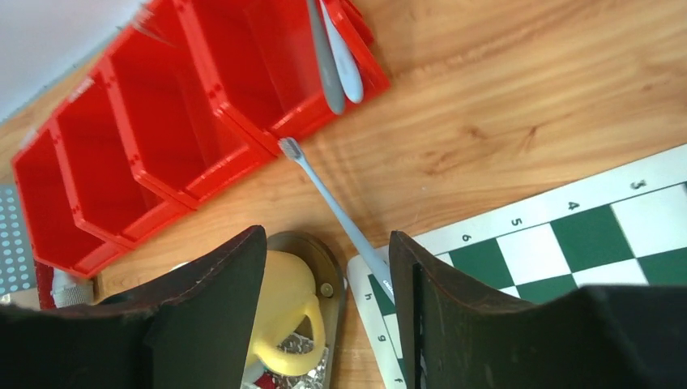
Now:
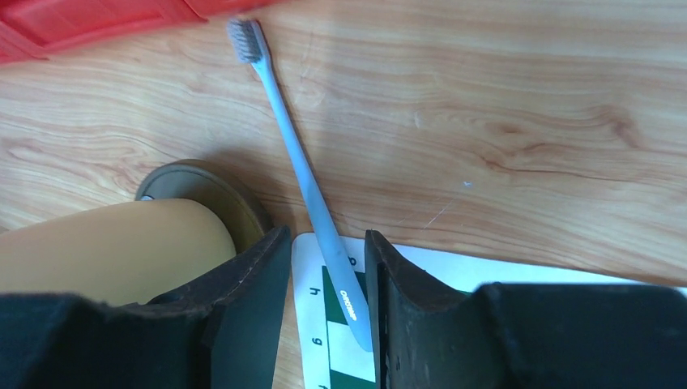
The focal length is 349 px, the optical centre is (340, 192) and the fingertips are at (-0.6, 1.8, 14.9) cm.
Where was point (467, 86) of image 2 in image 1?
[403, 143]
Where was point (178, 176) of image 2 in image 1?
[274, 242]
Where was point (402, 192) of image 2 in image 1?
[395, 208]
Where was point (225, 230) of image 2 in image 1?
[306, 265]
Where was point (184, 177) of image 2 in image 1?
[277, 242]
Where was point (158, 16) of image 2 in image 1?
[251, 164]
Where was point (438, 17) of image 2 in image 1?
[379, 120]
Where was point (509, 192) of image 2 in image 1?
[445, 183]
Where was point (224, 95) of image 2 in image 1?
[289, 196]
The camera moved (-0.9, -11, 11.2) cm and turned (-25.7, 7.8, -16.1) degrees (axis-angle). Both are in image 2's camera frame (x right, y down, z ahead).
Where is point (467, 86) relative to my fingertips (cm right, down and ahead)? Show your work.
In image 1: (403, 143)
Lens distortion: small
Without the rotation = (403, 143) rotated by (25.7, -7.8, 16.1) degrees = (398, -18)
Disparity in y = -18 − 86 = -104 px
Pixels from centre = -18 − 192 = -210 px
Depth = (focal length × move down − pixels from centre × move ahead) ÷ disparity = (349 × (-11) − (-210) × 11.2) ÷ (-104) = (-3839 − (-2352)) ÷ (-104) = -1487 ÷ (-104) = 14.3 cm
Right of the camera = (x − centre x) × depth ÷ focal length = (467 − 340) × 14.3 ÷ 349 = 5.2 cm
Down from the camera = (y − centre y) × depth ÷ focal length = (86 − 192) × 14.3 ÷ 349 = -4.3 cm
Offset = (right, down, depth) − fingertips = (5.2, -4.3, 14.3) − (-0.6, 1.8, 14.9) = (5.8, -6.1, -0.6) cm
Would the fingertips close on that exact spot? no
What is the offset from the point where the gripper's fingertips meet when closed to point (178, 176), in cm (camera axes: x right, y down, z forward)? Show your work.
In image 1: (274, 242)
Lens distortion: small
Without the rotation = (274, 242) rotated by (25.7, -7.8, 16.1) degrees = (229, 52)
Disparity in y = 52 − 176 = -124 px
Pixels from centre = 52 − 192 = -140 px
Depth = (focal length × move down − pixels from centre × move ahead) ÷ disparity = (349 × (-11) − (-140) × 11.2) ÷ (-124) = (-3839 − (-1568)) ÷ (-124) = -2271 ÷ (-124) = 18.3 cm
Right of the camera = (x − centre x) × depth ÷ focal length = (178 − 340) × 18.3 ÷ 349 = -8.5 cm
Down from the camera = (y − centre y) × depth ÷ focal length = (176 − 192) × 18.3 ÷ 349 = -0.8 cm
Offset = (right, down, depth) − fingertips = (-8.5, -0.8, 18.3) − (-0.6, 1.8, 14.9) = (-7.9, -2.6, 3.4) cm
Would the fingertips close on that exact spot? no
